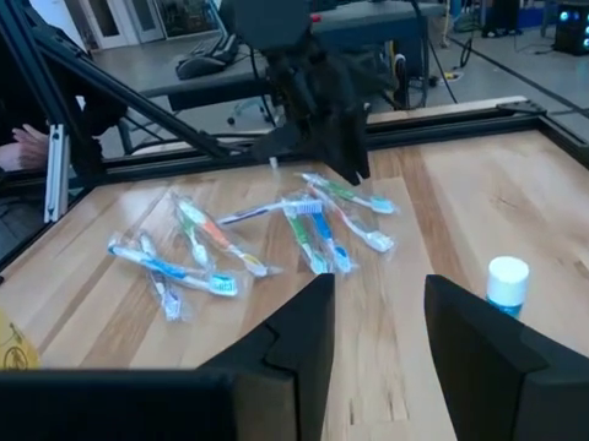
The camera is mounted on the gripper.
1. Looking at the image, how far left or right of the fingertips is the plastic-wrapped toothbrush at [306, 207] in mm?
Left by 56 millimeters.
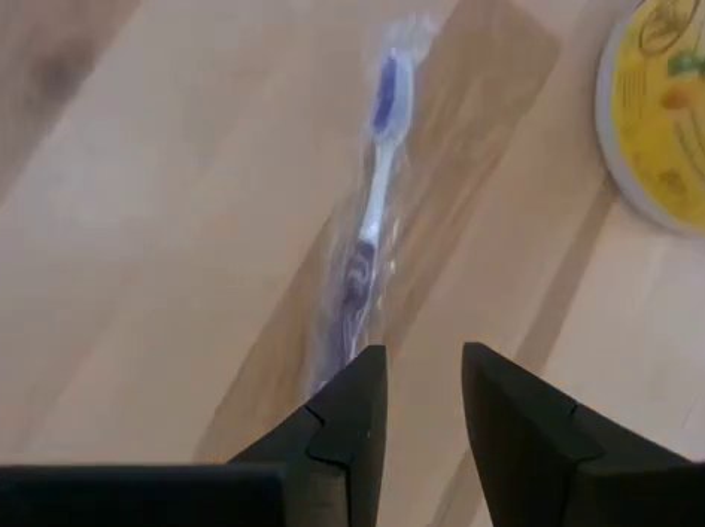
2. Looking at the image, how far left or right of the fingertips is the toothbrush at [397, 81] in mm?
Left by 6 millimeters.
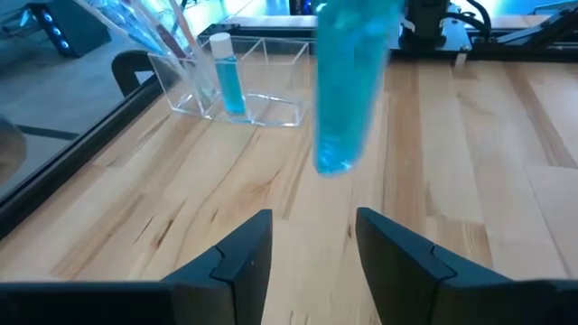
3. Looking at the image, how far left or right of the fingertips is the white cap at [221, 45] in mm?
Left by 86 millimeters.
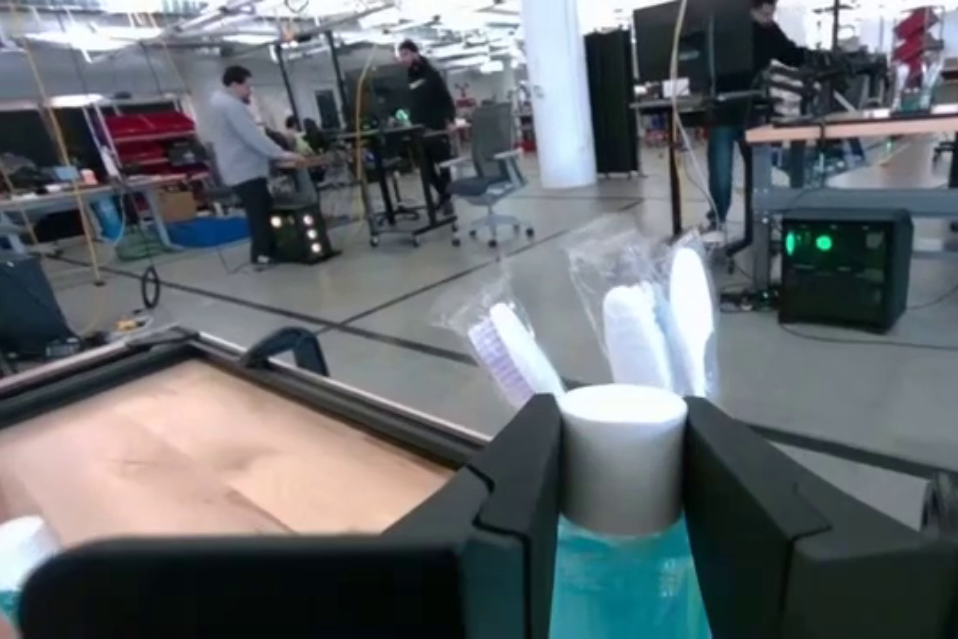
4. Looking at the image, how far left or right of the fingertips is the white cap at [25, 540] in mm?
Left by 234 millimeters.
